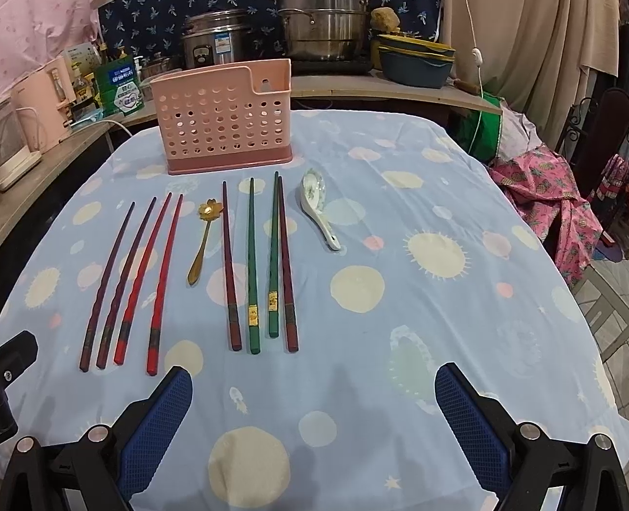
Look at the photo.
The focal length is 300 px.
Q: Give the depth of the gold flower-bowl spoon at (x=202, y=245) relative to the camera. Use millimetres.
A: 292 millimetres from the camera.
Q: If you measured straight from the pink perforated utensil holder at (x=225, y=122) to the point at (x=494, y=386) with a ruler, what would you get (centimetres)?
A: That's roughly 41.1 centimetres.
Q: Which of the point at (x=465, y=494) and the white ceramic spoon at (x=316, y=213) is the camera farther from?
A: I'd go with the white ceramic spoon at (x=316, y=213).
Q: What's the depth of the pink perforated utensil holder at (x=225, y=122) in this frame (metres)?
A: Somewhere near 0.359 metres.
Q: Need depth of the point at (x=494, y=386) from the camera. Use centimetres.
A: About 18.2 centimetres.
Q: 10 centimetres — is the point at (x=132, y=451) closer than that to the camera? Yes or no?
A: Yes
